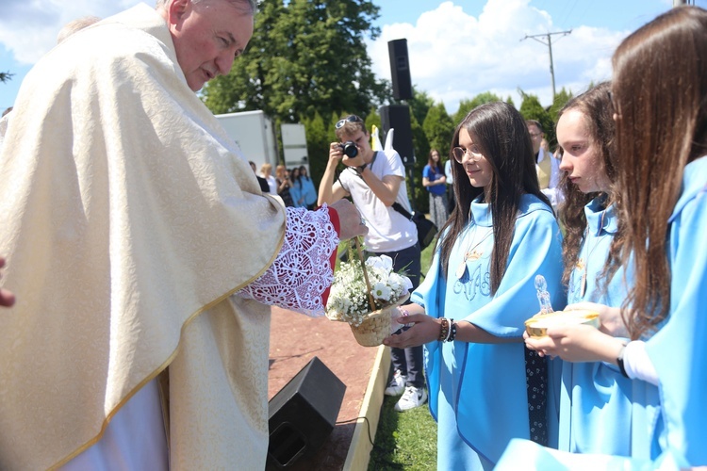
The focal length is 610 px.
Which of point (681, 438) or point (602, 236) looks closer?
point (681, 438)

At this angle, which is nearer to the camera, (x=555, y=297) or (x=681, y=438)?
(x=681, y=438)

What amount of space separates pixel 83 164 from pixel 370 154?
328 cm

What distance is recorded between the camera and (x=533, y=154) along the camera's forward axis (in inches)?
103

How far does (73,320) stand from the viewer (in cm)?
176

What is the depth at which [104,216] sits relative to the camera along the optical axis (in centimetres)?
177

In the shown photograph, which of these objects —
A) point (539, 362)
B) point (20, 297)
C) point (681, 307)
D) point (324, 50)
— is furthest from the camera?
point (324, 50)

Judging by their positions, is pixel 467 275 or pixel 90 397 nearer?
pixel 90 397

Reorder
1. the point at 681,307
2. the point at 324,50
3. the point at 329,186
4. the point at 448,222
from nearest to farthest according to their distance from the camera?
the point at 681,307 < the point at 448,222 < the point at 329,186 < the point at 324,50

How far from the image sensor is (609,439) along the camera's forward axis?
167 centimetres

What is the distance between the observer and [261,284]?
201 cm

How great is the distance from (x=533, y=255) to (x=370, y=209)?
2598mm

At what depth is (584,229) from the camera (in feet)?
7.41

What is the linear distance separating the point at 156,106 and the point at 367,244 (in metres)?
3.18

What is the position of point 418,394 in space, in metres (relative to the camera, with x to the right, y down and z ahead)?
(0.49, 1.21, 4.66)

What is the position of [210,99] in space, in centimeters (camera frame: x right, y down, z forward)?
(-805, -768, 3434)

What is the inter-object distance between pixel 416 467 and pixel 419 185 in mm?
17582

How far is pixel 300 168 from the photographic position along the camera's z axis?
1792 cm

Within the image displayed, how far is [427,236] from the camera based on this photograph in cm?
530

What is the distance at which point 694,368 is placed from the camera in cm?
127

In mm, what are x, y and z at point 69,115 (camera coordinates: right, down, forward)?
(-836, -353, 1791)

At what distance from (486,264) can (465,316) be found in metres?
0.24

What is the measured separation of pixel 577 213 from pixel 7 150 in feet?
6.49
